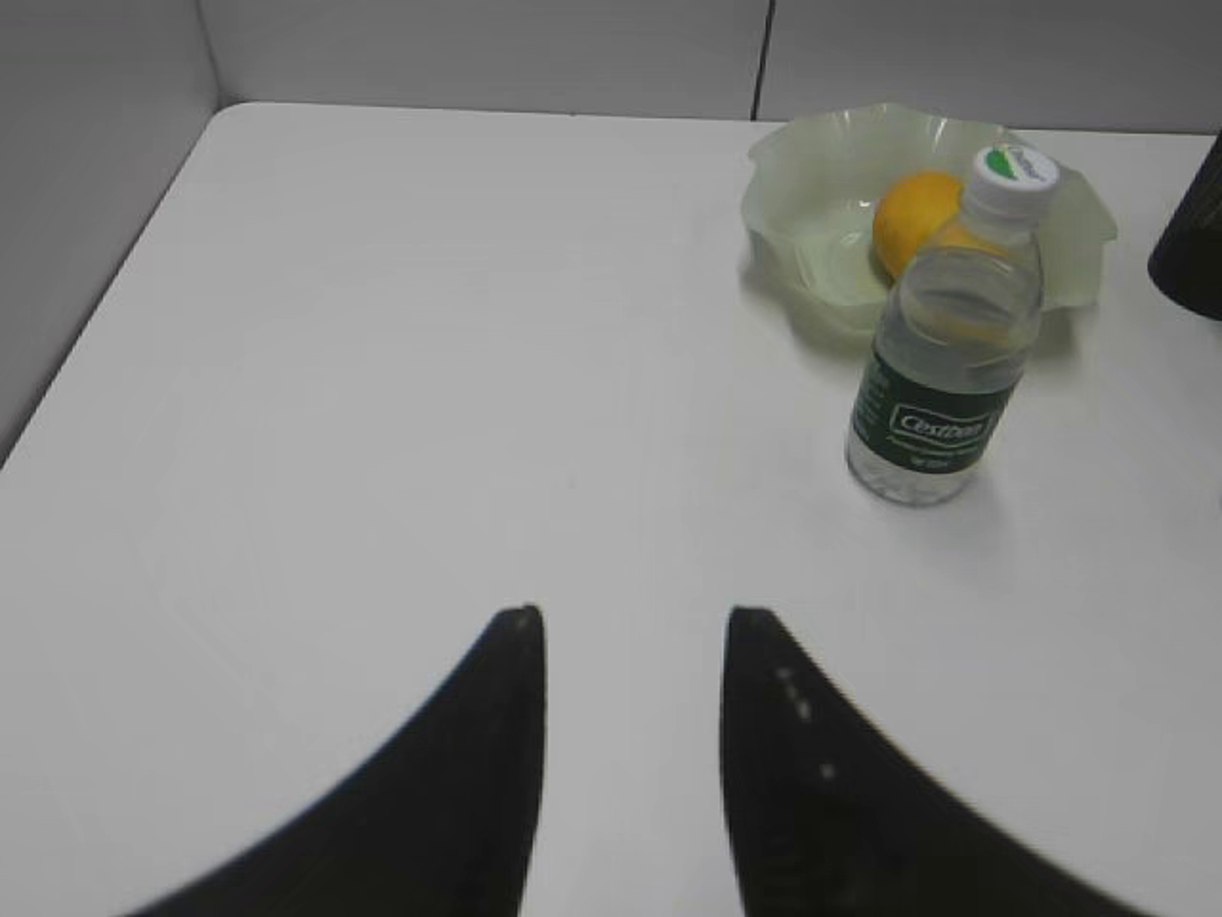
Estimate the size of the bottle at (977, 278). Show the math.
True size ≈ 17.1 cm
Opposite edges: (890, 499), (1030, 148)
Apparent size = sqrt((1030 - 890)^2 + (499 - 148)^2) = 378 px
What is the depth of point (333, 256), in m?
0.573
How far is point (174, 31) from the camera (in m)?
0.618
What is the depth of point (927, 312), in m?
0.384
